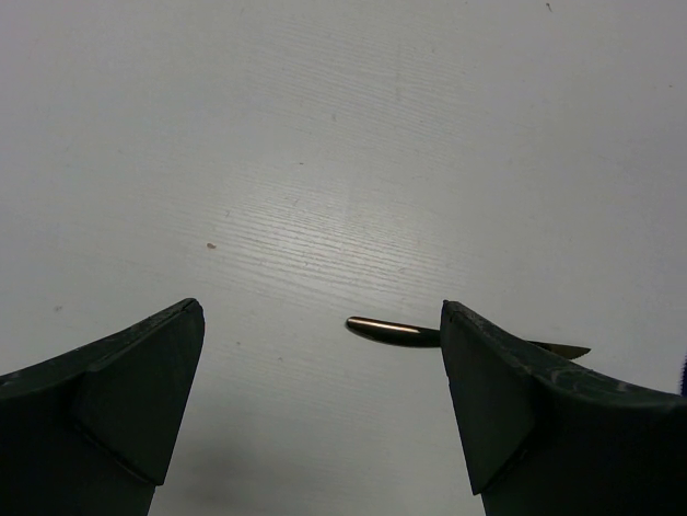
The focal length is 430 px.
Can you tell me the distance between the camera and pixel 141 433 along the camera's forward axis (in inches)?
4.02

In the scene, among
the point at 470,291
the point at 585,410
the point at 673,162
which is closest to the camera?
the point at 585,410

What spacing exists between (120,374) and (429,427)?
300 mm

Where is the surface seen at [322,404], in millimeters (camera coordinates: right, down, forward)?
(-17, 115, 334)

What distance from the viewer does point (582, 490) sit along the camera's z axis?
0.221 feet

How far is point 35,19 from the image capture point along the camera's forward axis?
1.136ft

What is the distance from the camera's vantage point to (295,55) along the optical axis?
1.246 feet

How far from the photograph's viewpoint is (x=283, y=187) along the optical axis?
0.358 metres

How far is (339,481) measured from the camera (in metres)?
0.327

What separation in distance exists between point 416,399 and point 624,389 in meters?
0.287

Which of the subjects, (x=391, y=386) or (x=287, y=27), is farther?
(x=287, y=27)

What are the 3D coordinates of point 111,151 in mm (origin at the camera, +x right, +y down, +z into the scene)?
(-186, -85, 339)

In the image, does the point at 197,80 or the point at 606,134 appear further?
the point at 606,134

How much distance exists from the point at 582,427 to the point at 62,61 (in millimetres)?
428

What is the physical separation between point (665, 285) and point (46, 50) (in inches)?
22.91

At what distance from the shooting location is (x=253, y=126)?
36.2 cm

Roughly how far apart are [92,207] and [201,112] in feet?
0.382

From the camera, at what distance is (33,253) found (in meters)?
0.317

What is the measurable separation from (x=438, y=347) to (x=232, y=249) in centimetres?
18.7

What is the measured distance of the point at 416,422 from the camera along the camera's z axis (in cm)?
34.4

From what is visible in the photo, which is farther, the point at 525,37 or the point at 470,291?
the point at 525,37

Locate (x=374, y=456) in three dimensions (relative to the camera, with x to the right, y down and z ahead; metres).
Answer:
(0.024, 0.155, 0.334)

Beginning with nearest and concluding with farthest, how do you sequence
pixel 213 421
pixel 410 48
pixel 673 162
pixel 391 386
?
pixel 213 421, pixel 391 386, pixel 410 48, pixel 673 162
